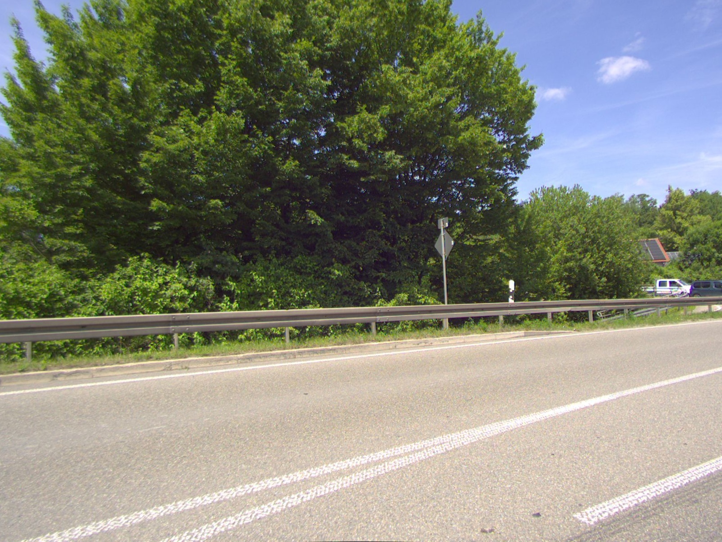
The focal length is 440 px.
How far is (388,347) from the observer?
8.53 meters

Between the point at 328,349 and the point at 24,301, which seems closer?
the point at 328,349

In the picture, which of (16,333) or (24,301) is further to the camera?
(24,301)

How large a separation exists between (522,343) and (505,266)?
6.70m

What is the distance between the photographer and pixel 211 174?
962 centimetres

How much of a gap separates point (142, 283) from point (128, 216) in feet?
7.51

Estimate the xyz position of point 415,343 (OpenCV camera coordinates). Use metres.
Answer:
(1.11, 1.43, 9.06)

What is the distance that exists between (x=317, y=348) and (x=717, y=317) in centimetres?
1487

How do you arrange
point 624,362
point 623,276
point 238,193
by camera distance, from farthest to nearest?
point 623,276 → point 238,193 → point 624,362

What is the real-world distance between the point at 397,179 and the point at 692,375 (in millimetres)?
9300

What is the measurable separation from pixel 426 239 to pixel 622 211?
18303 mm

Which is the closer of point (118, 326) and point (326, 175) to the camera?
point (118, 326)

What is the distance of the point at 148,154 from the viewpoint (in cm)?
1065

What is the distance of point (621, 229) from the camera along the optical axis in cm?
2702

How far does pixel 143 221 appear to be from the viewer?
1006cm

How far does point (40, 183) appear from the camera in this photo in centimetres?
920

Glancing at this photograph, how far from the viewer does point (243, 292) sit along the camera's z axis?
34.8ft

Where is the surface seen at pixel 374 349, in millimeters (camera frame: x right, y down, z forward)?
(263, 1442, 8457)

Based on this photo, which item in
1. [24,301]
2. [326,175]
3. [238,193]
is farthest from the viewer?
[326,175]

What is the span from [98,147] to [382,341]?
22.3ft

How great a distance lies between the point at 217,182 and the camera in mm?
10041

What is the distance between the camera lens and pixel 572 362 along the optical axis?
7465mm

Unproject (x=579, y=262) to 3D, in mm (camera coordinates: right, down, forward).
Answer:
(12302, -463, 24980)
